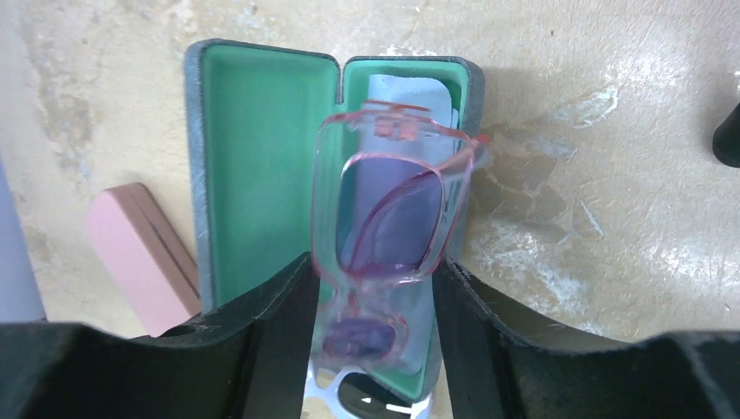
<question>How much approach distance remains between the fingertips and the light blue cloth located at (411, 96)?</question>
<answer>~2 in</answer>
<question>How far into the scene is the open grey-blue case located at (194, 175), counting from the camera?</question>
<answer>~6 in</answer>
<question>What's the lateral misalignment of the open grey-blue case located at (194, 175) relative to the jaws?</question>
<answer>3 in left</answer>
